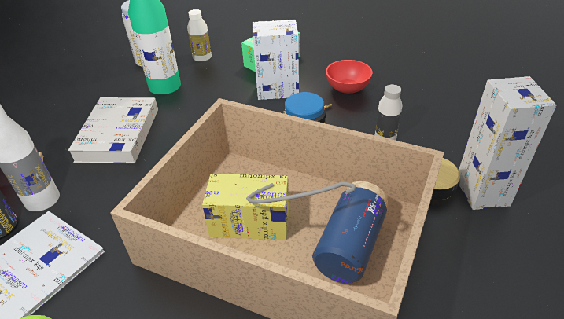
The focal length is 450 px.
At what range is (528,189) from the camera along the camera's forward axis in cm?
79.8

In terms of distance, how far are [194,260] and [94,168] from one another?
0.378 metres

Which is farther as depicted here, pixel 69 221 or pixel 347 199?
pixel 69 221

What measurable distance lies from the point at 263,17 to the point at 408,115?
0.597 meters

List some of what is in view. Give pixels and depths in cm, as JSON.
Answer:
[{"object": "box", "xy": [276, 58], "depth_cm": 96.7}, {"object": "bowl", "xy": [348, 75], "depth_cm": 107.8}, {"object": "bottle", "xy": [198, 36], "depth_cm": 112.8}]

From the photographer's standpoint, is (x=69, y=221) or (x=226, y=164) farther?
(x=226, y=164)

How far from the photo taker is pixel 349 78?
1077 mm

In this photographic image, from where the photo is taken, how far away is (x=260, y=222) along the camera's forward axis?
0.705m

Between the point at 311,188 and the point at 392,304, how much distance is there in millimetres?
332

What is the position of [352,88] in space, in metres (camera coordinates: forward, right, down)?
(1.003, 0.154, -0.156)

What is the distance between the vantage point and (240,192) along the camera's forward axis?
70.2 cm

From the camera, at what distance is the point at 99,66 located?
46.07 inches

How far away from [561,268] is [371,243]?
0.294m

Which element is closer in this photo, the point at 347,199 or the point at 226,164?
the point at 347,199

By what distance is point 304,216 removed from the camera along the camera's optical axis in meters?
0.766

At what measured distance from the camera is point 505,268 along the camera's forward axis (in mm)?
679

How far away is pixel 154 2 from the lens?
94.4 cm

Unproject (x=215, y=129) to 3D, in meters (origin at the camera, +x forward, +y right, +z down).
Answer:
(0.824, -0.119, -0.055)
